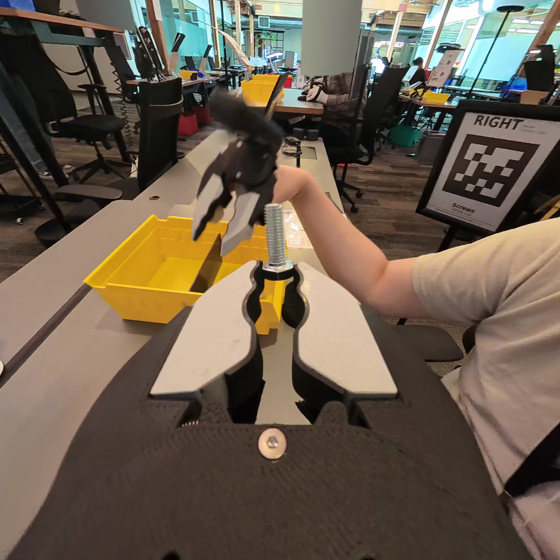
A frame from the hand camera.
[INFO] camera depth of point [505, 190] (cm): 60.6
[INFO] point [406, 139] range from camera (cm): 417.7
[INFO] point [178, 404] z distance from camera (cm): 6.1
[INFO] camera depth of point [389, 339] (cm): 7.9
